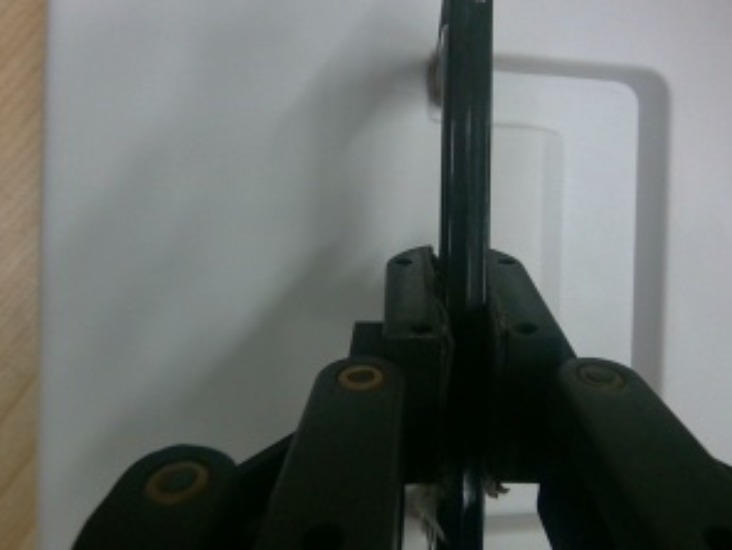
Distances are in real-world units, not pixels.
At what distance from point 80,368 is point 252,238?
0.183 feet

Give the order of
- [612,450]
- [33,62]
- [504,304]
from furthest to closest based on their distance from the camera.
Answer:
[33,62]
[504,304]
[612,450]

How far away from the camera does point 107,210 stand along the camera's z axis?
0.471 ft

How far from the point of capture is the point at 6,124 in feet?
0.465

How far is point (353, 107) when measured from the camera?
5.80 inches

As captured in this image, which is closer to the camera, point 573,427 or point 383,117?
point 573,427

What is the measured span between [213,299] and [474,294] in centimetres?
8.3

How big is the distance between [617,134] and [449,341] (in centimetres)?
10.7

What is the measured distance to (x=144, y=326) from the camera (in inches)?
5.68

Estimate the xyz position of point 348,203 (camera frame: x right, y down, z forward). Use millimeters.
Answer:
(-5, -20, 147)

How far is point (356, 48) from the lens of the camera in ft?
0.483

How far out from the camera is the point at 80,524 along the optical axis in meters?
0.144

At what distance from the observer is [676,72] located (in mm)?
153

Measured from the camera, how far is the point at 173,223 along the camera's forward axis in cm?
14.5

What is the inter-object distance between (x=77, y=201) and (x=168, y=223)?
0.023 m

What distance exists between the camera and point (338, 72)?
0.482 feet

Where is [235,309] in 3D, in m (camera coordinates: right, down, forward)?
(-0.035, 0.009, 0.146)

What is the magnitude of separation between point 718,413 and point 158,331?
164 millimetres

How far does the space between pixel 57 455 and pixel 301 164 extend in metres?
0.099

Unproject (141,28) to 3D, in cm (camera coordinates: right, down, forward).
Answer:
(-5.9, -6.5, 14.4)

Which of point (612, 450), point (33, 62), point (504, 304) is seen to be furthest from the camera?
point (33, 62)

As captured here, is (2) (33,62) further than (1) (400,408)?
Yes
